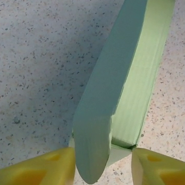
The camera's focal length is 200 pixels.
Which way should I jog the tool to line it up with the paper box at (x=134, y=85), left or right?
Answer:
right
What's the end-effector-frame vertical offset between the gripper's line and the paper box at (x=134, y=85)? (Unit: cm)
Answer:
up: 1.4
In gripper-forward terms, how far away is the paper box at (x=134, y=85) from the tips? (Unit: cm)
Answer:
4.8
